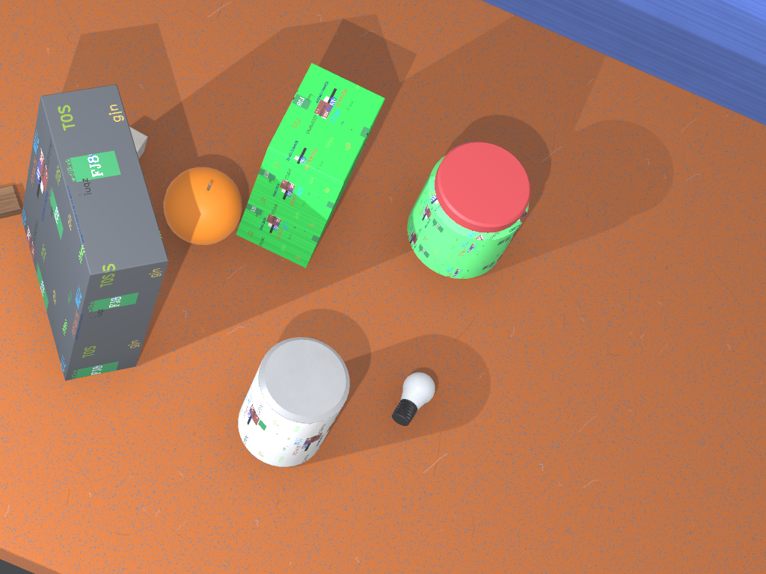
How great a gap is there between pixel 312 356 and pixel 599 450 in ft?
0.975

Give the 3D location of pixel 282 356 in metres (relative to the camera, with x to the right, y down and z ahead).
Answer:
(-0.080, 0.055, 1.693)

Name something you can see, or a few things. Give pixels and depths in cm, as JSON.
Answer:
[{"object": "jar", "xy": [469, 210], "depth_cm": 179.5}, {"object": "can", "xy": [293, 401], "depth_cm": 167.9}]

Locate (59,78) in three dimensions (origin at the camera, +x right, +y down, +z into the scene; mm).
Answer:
(-286, -184, 1879)

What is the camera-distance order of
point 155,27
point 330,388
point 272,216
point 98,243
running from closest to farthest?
point 98,243
point 330,388
point 272,216
point 155,27

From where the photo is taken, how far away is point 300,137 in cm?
172.1

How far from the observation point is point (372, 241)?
1.881 m

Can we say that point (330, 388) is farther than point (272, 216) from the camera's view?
No

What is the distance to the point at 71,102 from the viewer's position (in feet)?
5.362

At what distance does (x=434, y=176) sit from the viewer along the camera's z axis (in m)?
1.821

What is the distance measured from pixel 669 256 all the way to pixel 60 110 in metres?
0.607

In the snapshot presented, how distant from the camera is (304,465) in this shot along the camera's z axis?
1.777 meters

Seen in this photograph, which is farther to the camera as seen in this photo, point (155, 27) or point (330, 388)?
point (155, 27)

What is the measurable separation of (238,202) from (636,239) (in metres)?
0.380

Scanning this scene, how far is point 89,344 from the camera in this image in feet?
5.590

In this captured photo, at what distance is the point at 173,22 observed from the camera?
75.99 inches

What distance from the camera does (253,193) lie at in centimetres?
178.1

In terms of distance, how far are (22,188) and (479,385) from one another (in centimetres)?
42.9
